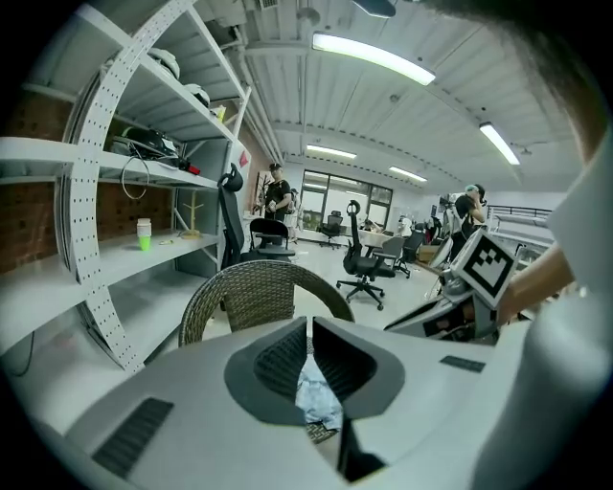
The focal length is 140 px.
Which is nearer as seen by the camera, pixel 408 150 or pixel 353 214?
pixel 353 214

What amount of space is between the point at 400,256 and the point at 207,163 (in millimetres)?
3213

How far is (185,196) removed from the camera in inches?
42.97

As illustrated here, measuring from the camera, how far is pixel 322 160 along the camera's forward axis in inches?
171.10

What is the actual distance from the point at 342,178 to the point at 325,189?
0.686m

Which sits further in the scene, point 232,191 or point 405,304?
point 405,304

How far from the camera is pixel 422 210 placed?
4.567 metres

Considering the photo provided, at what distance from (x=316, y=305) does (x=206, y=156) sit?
1763 mm

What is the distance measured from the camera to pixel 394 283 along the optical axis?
2200 mm

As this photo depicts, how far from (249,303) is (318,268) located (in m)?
2.081

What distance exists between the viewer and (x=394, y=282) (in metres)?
2.247

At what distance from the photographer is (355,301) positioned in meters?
1.550

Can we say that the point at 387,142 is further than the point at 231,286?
Yes

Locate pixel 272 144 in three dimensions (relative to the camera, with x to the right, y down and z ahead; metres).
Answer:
(-0.775, -2.459, 2.996)

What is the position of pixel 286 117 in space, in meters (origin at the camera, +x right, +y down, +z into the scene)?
(-0.365, -2.626, 2.341)

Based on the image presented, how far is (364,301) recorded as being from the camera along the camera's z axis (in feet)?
5.135

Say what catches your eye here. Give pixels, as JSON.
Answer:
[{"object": "clothes", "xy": [315, 394]}]

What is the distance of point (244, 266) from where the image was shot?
19.10 inches
